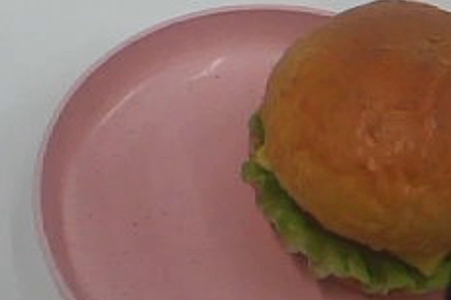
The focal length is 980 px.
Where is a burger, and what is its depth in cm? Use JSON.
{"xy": [395, 163], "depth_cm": 31.3}
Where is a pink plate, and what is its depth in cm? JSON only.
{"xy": [171, 267], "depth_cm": 37.8}
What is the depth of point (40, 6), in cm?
48.4
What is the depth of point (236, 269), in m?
0.377
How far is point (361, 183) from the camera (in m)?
0.319
